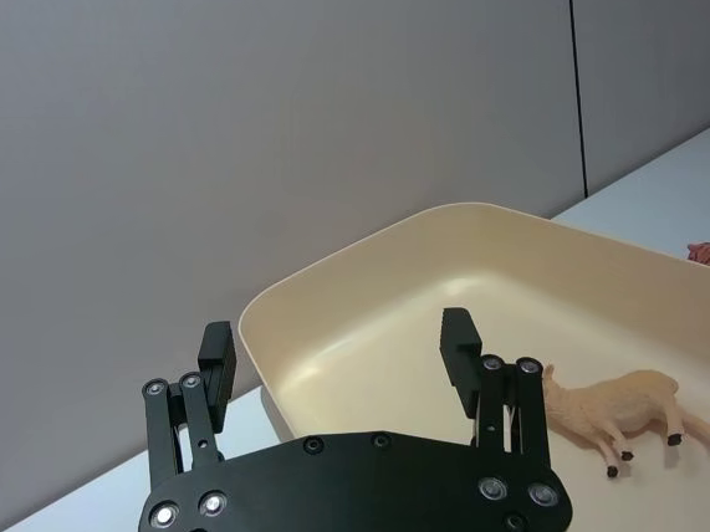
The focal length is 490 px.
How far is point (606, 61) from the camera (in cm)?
51.6
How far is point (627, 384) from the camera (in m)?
0.278
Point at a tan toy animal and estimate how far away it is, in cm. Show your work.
Location: (617, 407)
Edge pixels: (623, 461), (628, 373)
Apparent size = √((628 − 623)² + (461 − 373)²) = 88 px
True size ≈ 5.0 cm
Distance = focal length × true size / apparent size = 490 × 5.0 / 88 = 27.8 cm
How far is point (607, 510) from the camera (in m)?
0.249
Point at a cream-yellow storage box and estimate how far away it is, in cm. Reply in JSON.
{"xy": [325, 301], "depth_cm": 42.3}
